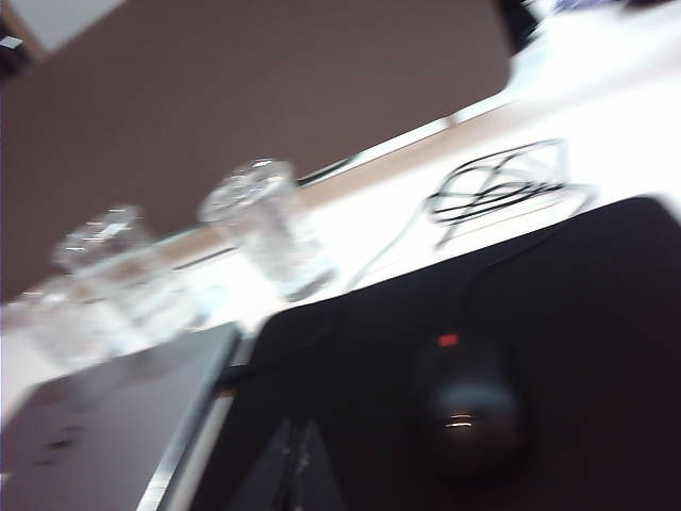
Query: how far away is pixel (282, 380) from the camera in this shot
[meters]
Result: 0.384 m
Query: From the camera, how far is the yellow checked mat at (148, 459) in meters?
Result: Yellow checked mat not visible
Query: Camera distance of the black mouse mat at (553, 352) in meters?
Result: 0.282 m
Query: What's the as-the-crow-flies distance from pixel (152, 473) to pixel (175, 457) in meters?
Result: 0.018 m
